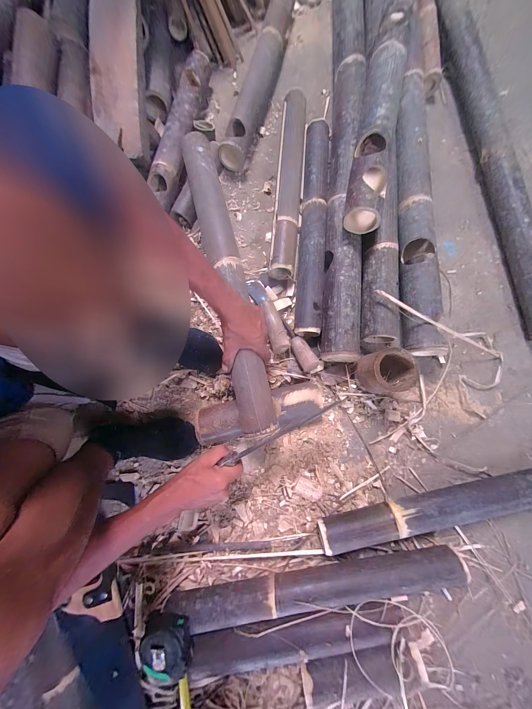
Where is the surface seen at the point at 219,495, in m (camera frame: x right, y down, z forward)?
(-0.077, 0.237, 0.387)

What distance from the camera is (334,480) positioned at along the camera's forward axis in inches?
20.34

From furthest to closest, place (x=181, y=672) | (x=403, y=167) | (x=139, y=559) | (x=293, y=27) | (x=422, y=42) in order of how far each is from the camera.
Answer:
(x=293, y=27) > (x=422, y=42) > (x=403, y=167) > (x=139, y=559) > (x=181, y=672)

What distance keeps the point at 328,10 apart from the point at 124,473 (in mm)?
1435

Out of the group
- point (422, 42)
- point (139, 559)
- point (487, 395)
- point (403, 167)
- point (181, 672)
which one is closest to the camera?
point (181, 672)

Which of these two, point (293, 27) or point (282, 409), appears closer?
point (282, 409)

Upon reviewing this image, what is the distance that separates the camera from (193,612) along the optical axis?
43.2 cm

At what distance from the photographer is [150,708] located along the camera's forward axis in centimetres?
42.2

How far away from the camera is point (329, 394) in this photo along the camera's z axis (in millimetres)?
547

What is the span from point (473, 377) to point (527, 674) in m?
0.58

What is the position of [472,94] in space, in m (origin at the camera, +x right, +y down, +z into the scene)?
(0.559, -0.701, 0.636)

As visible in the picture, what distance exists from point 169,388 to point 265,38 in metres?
1.03

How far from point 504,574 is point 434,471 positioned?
0.23 meters

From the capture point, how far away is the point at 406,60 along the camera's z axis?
55.0cm

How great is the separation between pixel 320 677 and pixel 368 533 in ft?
0.84

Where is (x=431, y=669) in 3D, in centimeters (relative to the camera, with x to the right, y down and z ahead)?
(30.1, 57.3, 41.7)

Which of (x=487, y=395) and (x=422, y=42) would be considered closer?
(x=487, y=395)

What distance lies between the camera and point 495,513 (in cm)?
44.0

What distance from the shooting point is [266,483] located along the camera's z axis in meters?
0.52

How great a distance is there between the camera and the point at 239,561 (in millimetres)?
495

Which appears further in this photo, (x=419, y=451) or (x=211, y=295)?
(x=419, y=451)

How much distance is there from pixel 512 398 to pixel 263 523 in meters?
0.64

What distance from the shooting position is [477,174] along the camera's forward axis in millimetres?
623
